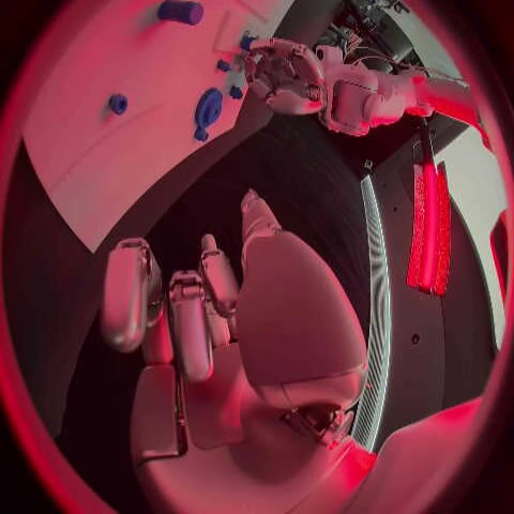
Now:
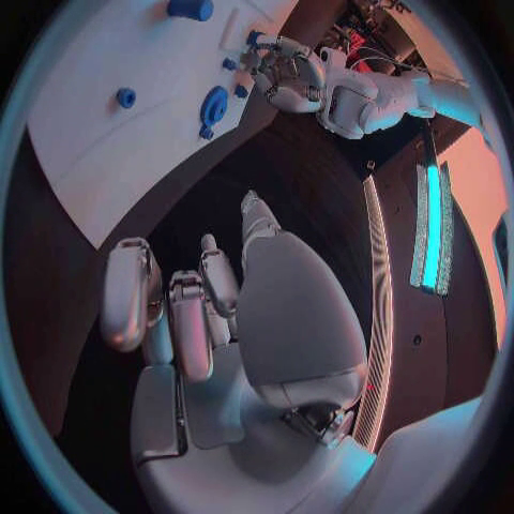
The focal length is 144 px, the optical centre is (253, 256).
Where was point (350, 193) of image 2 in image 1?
[348, 193]
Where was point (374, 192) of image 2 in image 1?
[372, 193]
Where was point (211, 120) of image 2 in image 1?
[206, 122]
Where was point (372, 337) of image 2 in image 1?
[370, 338]
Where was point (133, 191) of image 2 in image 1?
[129, 193]
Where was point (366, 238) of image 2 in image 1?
[364, 239]
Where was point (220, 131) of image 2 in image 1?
[215, 132]
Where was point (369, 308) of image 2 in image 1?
[368, 309]
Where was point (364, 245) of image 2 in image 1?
[362, 247]
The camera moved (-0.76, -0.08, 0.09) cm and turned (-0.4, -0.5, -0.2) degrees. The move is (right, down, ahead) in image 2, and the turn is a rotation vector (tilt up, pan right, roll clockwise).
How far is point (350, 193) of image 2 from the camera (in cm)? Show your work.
Same point in image 1: (348, 193)
Lens distortion: too large to triangulate
Depth ≈ 151.0 cm
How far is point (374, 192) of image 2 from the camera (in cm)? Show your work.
Same point in image 1: (372, 193)
Lens distortion: too large to triangulate
Depth ≈ 172.2 cm
